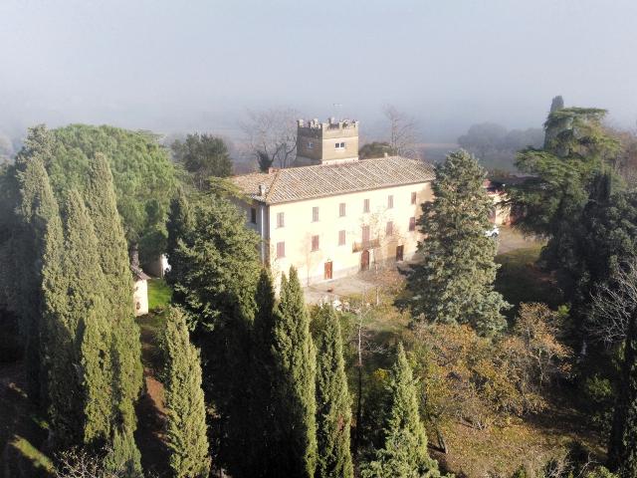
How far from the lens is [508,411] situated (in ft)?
66.8

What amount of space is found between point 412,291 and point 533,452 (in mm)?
9022

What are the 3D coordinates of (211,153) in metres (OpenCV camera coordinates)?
(-8.17, -6.50, 44.50)

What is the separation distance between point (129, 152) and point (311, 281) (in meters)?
13.0

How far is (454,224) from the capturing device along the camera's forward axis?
25266 mm

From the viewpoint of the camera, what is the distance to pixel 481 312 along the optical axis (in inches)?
935

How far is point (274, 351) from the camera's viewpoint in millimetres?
16156

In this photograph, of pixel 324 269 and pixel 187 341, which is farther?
pixel 324 269

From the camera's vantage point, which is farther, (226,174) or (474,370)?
(226,174)

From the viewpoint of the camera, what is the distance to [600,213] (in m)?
26.0

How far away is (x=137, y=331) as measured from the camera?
76.8 feet

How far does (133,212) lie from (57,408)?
14971 mm

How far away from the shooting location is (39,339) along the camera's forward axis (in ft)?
75.7

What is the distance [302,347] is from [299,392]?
1224 mm

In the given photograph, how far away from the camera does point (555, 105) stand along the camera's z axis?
63.1 m

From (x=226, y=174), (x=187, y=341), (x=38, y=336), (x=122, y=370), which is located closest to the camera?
(x=187, y=341)

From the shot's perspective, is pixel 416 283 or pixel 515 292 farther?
pixel 515 292

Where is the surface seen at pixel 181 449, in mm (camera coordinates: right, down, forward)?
(-3433, 5280, 14609)

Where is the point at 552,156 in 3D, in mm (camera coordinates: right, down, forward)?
(13494, -4727, 33531)

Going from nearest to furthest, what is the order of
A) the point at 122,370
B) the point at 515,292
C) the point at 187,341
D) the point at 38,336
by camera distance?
the point at 187,341, the point at 122,370, the point at 38,336, the point at 515,292

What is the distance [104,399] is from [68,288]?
18.2 ft

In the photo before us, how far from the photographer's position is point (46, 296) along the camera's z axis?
70.1ft

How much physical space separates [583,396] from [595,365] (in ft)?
6.30
